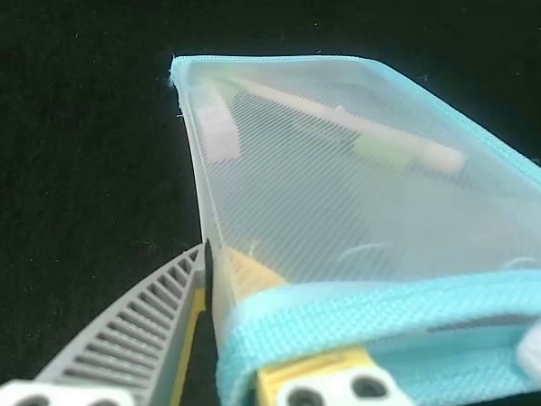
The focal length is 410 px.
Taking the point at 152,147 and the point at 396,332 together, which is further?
the point at 152,147

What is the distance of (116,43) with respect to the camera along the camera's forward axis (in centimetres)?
30.7

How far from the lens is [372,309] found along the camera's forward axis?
93 mm

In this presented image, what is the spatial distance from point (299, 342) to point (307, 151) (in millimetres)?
169

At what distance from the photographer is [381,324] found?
0.09 metres

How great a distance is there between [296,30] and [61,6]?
0.18 meters

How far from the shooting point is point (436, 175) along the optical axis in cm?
24.3

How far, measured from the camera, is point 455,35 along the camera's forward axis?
0.34 meters

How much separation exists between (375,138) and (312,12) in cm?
14.2

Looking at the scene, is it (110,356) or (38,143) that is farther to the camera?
(38,143)

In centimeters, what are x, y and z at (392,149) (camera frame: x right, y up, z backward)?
(7.3, 3.2, -25.2)

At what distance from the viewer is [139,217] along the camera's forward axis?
27.8cm

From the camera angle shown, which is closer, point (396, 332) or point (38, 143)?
point (396, 332)

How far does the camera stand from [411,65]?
0.33 m

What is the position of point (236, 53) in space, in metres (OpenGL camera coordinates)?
(-0.027, 0.117, -0.321)

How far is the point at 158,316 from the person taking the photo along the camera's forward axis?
0.329 ft

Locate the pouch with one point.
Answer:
(335, 196)

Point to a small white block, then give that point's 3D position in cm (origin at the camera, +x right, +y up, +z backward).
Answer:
[218, 133], at (-3.1, 4.1, -24.3)

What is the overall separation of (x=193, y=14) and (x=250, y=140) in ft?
0.47
